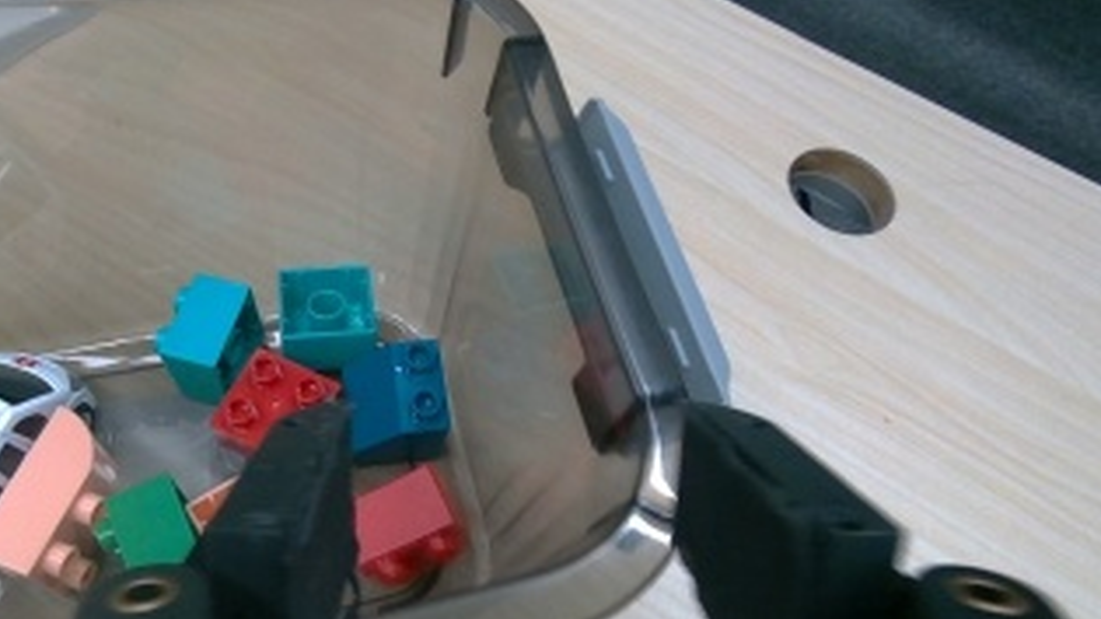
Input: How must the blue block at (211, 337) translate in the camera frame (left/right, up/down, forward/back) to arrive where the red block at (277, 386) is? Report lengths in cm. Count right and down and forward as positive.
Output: [1.9, 1.5, 0.7]
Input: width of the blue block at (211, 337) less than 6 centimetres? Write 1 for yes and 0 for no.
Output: 1
